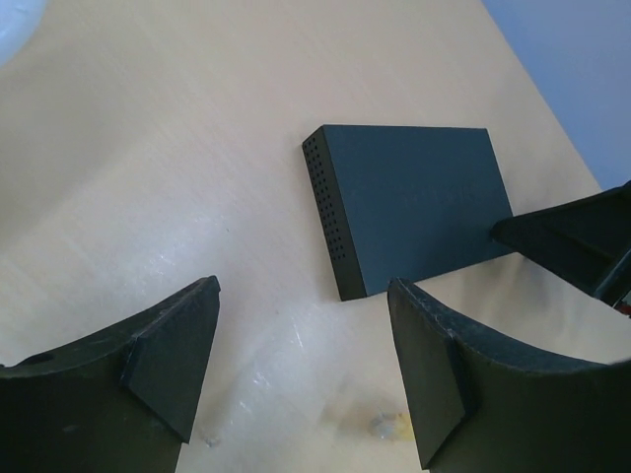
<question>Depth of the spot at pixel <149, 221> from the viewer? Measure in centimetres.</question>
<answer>17.2</answer>
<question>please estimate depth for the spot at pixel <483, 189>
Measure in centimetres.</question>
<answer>26.6</answer>
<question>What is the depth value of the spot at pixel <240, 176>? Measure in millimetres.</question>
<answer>200</answer>
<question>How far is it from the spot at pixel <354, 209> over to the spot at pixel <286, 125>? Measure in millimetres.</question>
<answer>65</answer>
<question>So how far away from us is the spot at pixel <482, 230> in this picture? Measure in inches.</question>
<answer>10.1</answer>
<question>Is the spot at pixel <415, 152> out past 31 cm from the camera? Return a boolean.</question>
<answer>false</answer>
